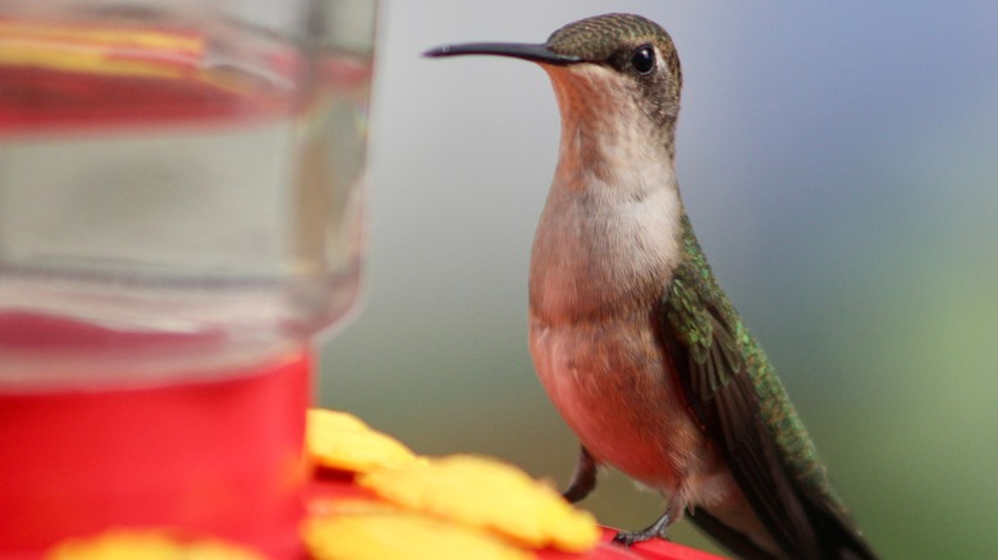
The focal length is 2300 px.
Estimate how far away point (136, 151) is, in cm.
23.9
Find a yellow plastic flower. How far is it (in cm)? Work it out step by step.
Location: (488, 499)
Edges: (362, 476), (598, 529)
Span in pixels = sqrt((598 - 362)**2 + (529 - 476)**2) = 242 px
True span ~ 2.6 cm
Distance = focal length * true span / span in pixels = 2300 * 2.6 / 242 = 24.7 cm
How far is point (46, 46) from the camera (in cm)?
25.0
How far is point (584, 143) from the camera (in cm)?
34.9
